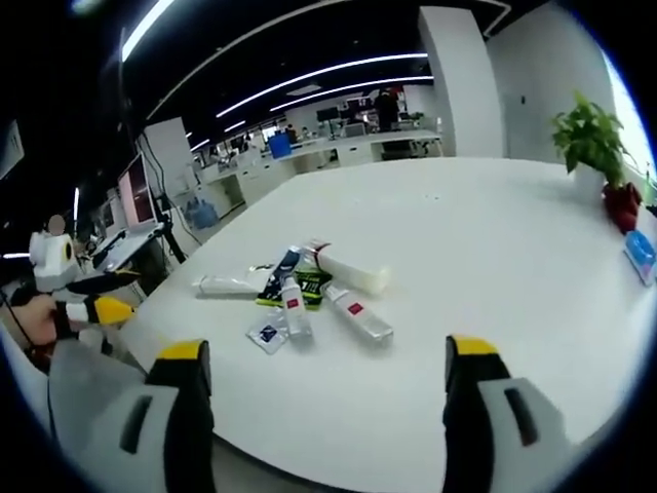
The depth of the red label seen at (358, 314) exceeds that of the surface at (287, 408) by 57 mm.
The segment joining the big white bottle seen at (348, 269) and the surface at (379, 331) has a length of 116 mm.
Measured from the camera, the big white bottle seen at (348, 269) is 306 mm away.
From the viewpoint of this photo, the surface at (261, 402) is 182 mm away.
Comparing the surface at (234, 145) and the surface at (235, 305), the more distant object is the surface at (234, 145).
